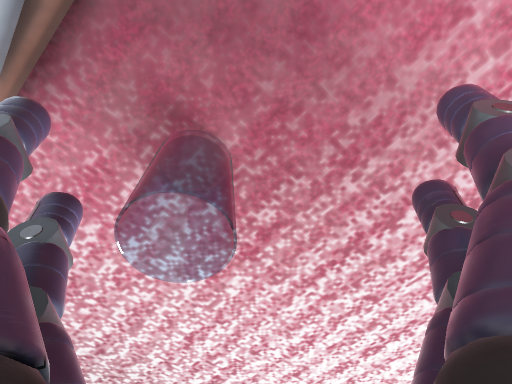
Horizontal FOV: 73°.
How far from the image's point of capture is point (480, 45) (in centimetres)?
24.0

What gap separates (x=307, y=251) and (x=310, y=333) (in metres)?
0.129

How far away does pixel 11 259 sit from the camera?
0.217 ft

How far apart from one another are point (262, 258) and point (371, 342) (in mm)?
195

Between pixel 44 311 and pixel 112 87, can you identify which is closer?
pixel 44 311

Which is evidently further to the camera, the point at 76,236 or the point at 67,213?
the point at 76,236

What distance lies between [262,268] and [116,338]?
0.649 ft

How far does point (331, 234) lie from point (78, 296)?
0.266 metres

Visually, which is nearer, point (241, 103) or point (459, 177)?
point (241, 103)

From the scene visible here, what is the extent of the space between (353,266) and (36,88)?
0.311 m

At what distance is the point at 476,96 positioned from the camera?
0.409 ft

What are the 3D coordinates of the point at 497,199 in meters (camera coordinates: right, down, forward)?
(0.052, 0.002, 0.075)

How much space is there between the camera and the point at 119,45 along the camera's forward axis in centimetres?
23.2

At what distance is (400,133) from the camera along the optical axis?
0.274 metres

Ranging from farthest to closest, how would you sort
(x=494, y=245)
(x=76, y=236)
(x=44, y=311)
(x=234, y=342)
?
(x=234, y=342) > (x=76, y=236) > (x=44, y=311) > (x=494, y=245)

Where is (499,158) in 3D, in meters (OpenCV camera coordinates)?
(0.063, -0.009, 0.090)

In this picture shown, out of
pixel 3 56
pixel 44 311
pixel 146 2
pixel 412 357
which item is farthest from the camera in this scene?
pixel 412 357

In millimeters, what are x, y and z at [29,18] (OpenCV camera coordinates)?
(-127, -97, 195)

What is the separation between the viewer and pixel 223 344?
1.358ft

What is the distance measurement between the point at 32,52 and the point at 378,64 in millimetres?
224

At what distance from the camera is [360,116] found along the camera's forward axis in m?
0.265

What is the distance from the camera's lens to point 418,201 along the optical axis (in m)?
0.159

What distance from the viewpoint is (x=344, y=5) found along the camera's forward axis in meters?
0.224
